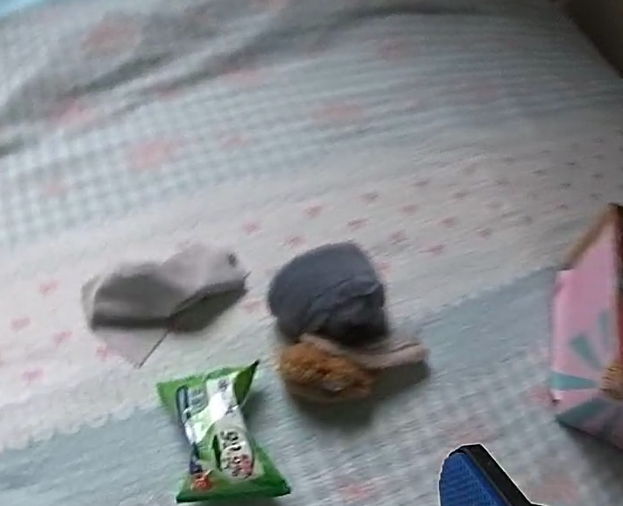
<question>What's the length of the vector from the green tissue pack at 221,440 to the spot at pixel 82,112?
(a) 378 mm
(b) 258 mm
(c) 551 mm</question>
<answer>(a) 378 mm</answer>
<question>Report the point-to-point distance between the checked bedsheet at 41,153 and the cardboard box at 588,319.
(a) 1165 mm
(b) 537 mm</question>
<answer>(b) 537 mm</answer>
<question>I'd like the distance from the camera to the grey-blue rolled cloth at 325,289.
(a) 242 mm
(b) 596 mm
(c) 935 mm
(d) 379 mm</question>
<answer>(d) 379 mm</answer>
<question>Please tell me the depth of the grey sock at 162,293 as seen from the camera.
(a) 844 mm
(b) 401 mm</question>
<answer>(b) 401 mm</answer>
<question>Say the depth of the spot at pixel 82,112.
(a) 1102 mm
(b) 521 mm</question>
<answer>(b) 521 mm</answer>
